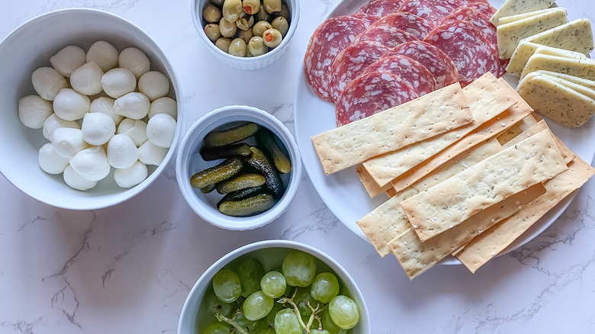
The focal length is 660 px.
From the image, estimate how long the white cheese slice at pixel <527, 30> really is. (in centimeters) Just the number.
6.0
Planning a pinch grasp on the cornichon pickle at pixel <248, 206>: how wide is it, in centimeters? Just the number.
1.3
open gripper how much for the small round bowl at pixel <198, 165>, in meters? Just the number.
0.095
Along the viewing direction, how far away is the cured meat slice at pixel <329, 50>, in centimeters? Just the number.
53.9
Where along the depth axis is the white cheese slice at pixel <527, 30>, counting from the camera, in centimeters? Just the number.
52.2
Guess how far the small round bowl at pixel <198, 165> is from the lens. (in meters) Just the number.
0.526
